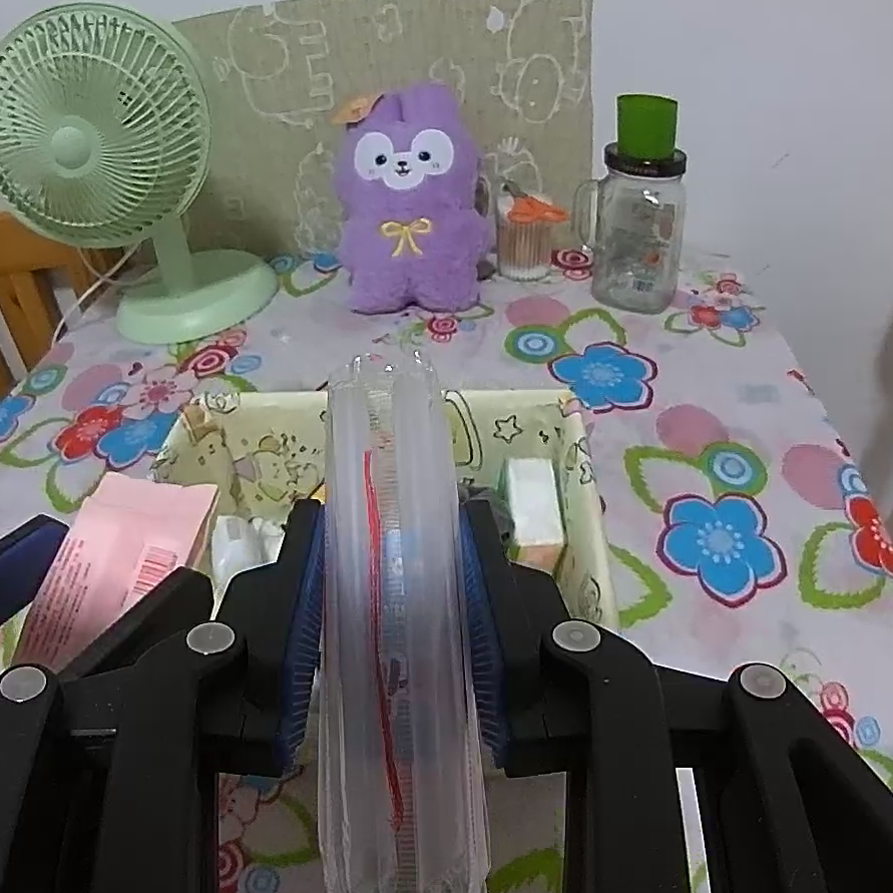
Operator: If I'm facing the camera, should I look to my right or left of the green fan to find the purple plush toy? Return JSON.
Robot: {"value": "left"}
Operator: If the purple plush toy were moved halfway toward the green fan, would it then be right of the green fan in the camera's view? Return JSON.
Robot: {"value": "yes"}
